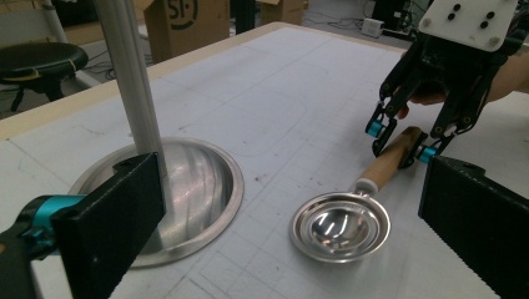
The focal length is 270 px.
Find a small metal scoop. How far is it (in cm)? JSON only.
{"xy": [341, 226], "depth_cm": 21.6}
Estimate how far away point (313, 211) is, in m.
0.228
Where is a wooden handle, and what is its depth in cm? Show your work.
Location: (379, 172)
Endpoints: (384, 148), (400, 162)
Size in pixels = √((400 - 384)² + (162 - 148)²) = 21 px
True size ≈ 2.0 cm
Depth = focal length × true size / size in pixels = 270 × 2.0 / 21 = 25.7 cm
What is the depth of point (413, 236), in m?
0.218
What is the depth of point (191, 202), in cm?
22.9
